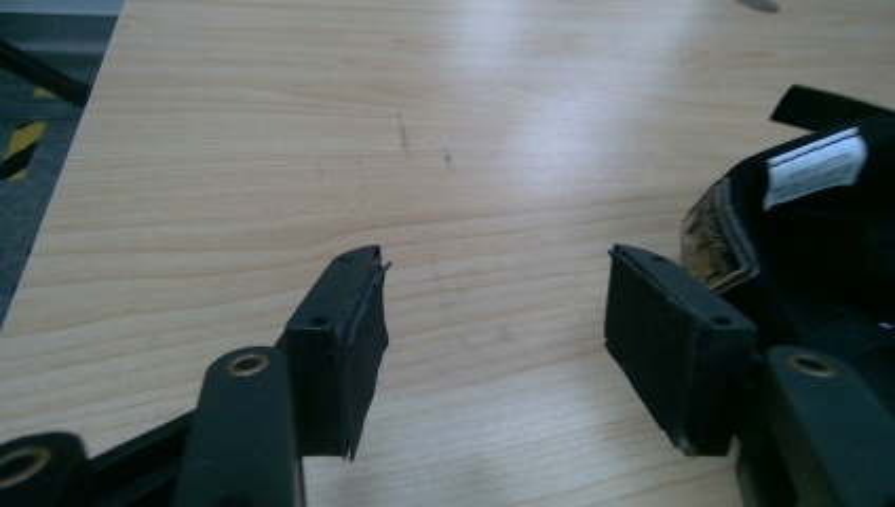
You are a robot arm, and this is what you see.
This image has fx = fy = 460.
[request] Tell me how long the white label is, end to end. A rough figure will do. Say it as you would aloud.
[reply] Three centimetres
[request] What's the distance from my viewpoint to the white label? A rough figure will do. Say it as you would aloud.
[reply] Fourteen centimetres
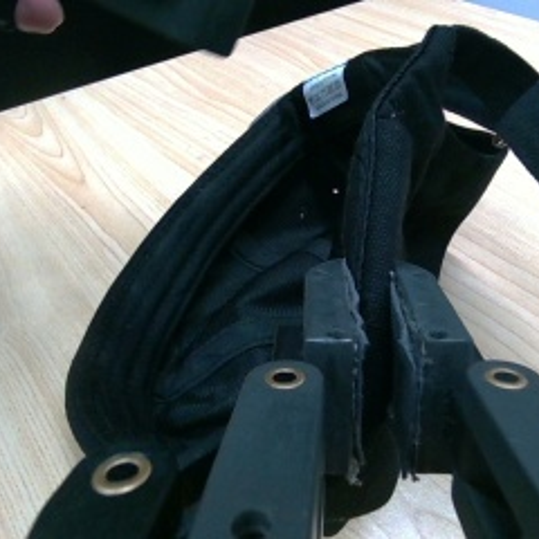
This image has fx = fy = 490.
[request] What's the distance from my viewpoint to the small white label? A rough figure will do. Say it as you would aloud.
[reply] Twenty-two centimetres
